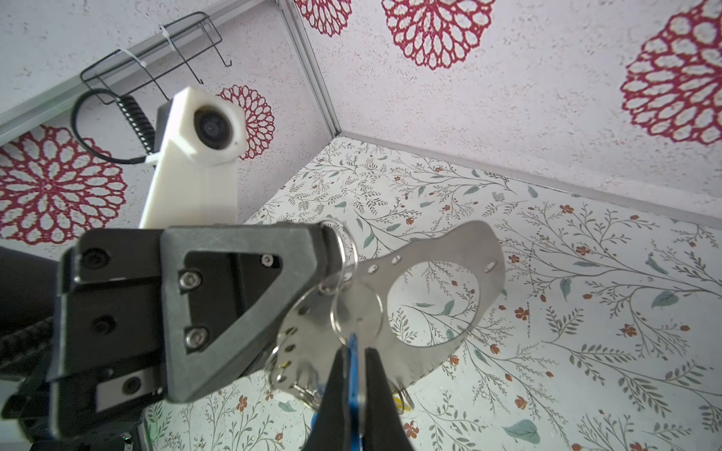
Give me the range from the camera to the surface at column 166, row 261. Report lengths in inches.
The depth is 4.1 in.
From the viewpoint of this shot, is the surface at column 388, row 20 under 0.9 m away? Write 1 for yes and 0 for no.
1
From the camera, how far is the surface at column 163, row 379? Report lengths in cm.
The camera is 10.1 cm from the surface at column 163, row 379.
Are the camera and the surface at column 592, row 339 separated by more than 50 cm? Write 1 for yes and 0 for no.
0
